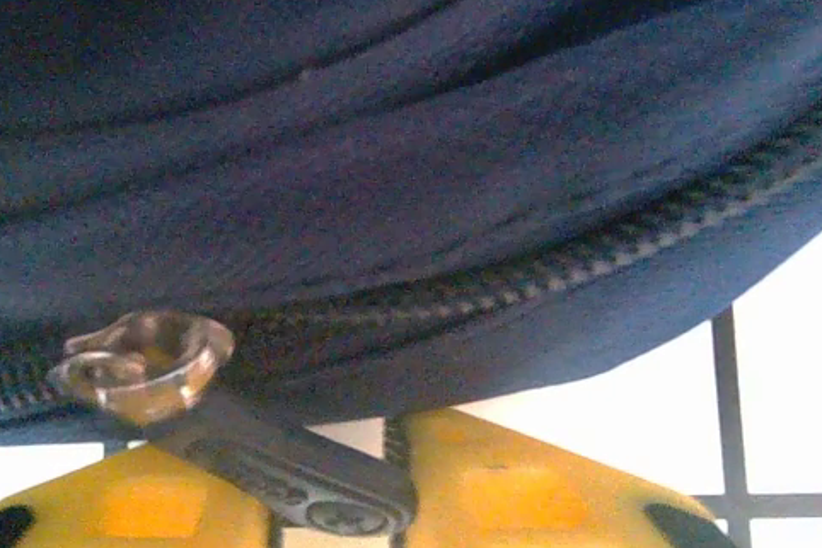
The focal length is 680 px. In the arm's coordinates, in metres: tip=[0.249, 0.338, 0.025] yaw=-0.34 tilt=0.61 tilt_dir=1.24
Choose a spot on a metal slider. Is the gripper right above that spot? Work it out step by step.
Metal slider: at (144, 362)
Spot straight below the gripper: (336, 438)
Error right in the image ~ -0.018 m
Error up in the image ~ 0.014 m
Image right, in the arm's axes = (cos(yaw), sin(yaw)) = (cos(-0.34), sin(-0.34)) = (0.943, -0.333)
Image up, in the arm's axes = (-sin(yaw), cos(yaw)) = (0.333, 0.943)
Move = error right * image right + error up * image up = -0.018 * (0.943, -0.333) + 0.014 * (0.333, 0.943) = (-0.012, 0.019) m
New position = tip + move = (0.249, 0.338) + (-0.012, 0.019) = (0.237, 0.357) m
Distance to move = sqrt((-0.012)**2 + 0.019**2) = 0.022 m
Lined up (within 0.02 m)? 0.022 >= 0.02, so no
